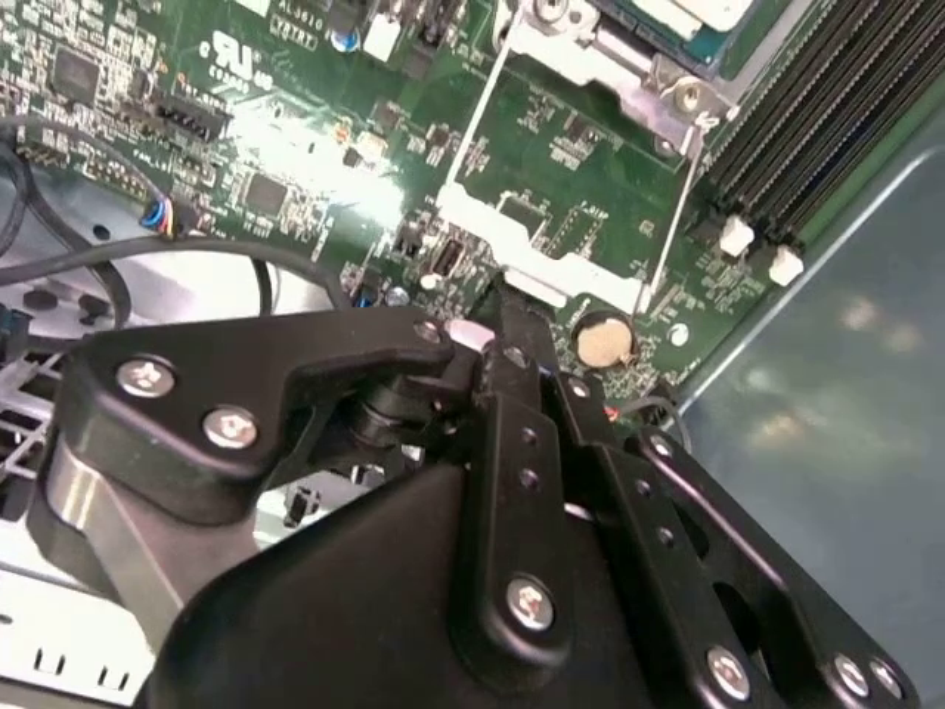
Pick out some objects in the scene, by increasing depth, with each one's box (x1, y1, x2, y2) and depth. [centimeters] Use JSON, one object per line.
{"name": "black memory slot", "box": [783, 41, 945, 233], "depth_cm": 16.3}
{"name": "black memory slot", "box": [710, 0, 879, 189], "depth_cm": 16.5}
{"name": "black memory slot", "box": [752, 6, 945, 220], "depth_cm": 16.8}
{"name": "black cable", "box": [0, 114, 167, 201], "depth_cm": 16.9}
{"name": "green motherboard", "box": [0, 0, 834, 405], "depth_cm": 17.2}
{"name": "black memory slot", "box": [738, 1, 921, 214], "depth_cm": 17.3}
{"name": "black cable", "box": [0, 149, 133, 329], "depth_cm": 18.7}
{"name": "black cable", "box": [251, 258, 273, 316], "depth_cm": 20.1}
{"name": "black cable", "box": [619, 396, 693, 453], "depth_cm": 22.3}

